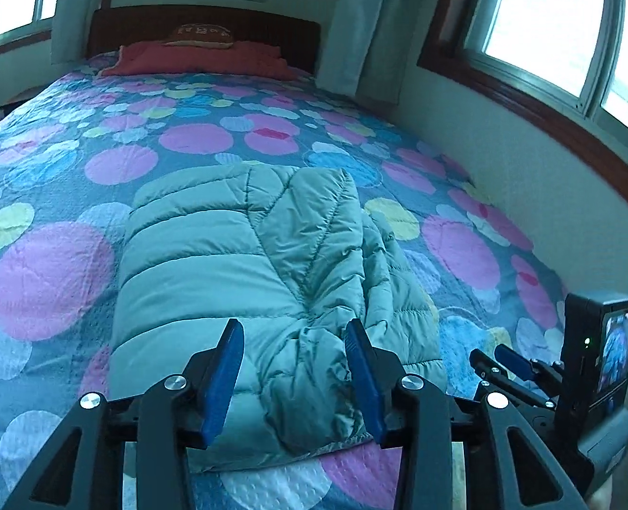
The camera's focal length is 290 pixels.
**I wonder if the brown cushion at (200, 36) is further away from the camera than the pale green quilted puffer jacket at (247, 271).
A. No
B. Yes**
B. Yes

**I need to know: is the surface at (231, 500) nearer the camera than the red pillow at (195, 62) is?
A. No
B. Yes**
B. Yes

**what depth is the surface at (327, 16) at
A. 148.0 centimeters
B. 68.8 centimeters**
A. 148.0 centimeters

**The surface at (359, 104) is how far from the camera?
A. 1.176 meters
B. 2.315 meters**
A. 1.176 meters

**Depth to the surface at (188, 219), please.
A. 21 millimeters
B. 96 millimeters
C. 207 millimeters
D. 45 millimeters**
C. 207 millimeters

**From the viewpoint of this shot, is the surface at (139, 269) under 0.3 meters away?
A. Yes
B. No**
A. Yes

